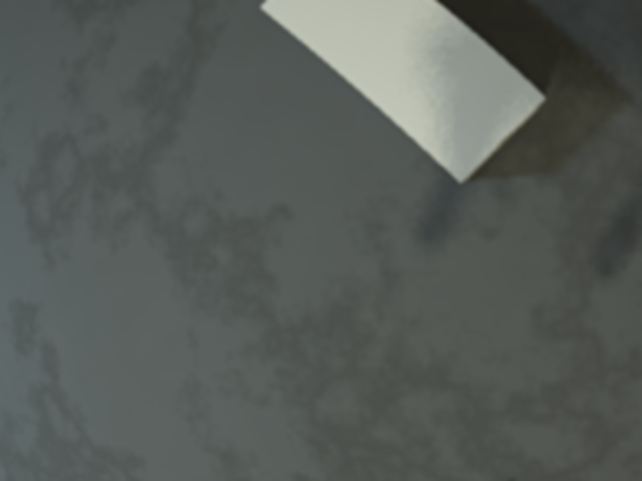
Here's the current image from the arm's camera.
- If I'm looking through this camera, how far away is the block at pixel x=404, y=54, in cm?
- 15.4 centimetres
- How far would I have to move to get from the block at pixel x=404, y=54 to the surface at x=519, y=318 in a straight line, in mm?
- 99 millimetres
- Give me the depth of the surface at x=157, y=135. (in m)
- 0.213 metres
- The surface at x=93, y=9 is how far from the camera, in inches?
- 8.6 inches
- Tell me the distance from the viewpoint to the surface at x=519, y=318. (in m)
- 0.174 metres
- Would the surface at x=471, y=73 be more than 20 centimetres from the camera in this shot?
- no
